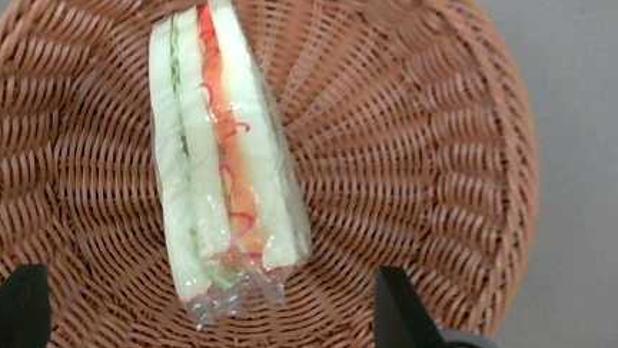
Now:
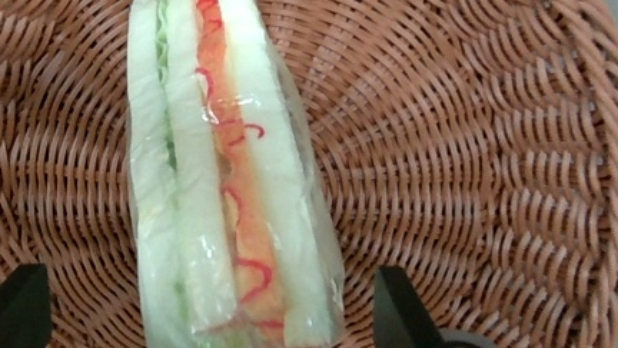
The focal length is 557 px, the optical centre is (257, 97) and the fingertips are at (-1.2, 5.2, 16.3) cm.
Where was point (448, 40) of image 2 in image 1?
[393, 59]
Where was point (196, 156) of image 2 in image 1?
[202, 144]
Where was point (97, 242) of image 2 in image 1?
[122, 220]
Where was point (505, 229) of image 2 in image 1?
[441, 206]
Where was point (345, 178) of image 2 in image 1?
[315, 166]
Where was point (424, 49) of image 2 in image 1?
[374, 66]
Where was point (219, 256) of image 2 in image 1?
[219, 209]
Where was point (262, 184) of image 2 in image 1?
[247, 162]
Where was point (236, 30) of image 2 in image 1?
[229, 56]
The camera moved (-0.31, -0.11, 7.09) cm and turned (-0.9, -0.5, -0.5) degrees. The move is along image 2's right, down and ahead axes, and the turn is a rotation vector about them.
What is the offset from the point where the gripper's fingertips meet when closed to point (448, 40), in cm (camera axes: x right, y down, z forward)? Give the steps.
Same point in image 1: (393, 59)
Lens distortion: small
Corrected for the turn = (393, 59) rotated by (0.9, 0.5, 0.5) degrees = (399, 51)
Shift in x = 399 − 448 = -49 px
Pixels from centre = 399 − 257 = 142 px
Depth = (focal length × move right − pixels from centre × move ahead) / shift = (557 × (-0.31) − 142 × 7.09) / (-49) = (-172.67 − 1006.78) / (-49) = -1179.45 / (-49) = 24.1 cm
Right of the camera = (x − centre x) × depth / focal length = (448 − 257) × 24.1 / 557 = 8.3 cm
Down from the camera = (y − centre y) × depth / focal length = (40 − 97) × 24.1 / 557 = -2.5 cm
Offset = (right, down, depth) − fingertips = (8.3, -2.5, 24.1) − (-1.2, 5.2, 16.3) = (9.5, -7.7, 7.8) cm
Between the fingers? no
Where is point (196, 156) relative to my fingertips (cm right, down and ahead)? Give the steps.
Same point in image 1: (202, 144)
Lens distortion: small
Corrected for the turn = (202, 144) rotated by (0.9, 0.5, 0.5) degrees = (207, 135)
Shift in y = 135 − 156 = -21 px
Pixels from centre = 135 − 97 = 38 px
Depth = (focal length × move down − pixels from centre × move ahead) / shift = (557 × (-0.11) − 38 × 7.09) / (-21) = (-61.27 − 269.42) / (-21) = -330.69 / (-21) = 15.7 cm
Right of the camera = (x − centre x) × depth / focal length = (196 − 257) × 15.7 / 557 = -1.7 cm
Down from the camera = (y − centre y) × depth / focal length = (156 − 97) × 15.7 / 557 = 1.7 cm
Offset = (right, down, depth) − fingertips = (-1.7, 1.7, 15.7) − (-1.2, 5.2, 16.3) = (-0.5, -3.5, -0.6) cm
Between the fingers? no
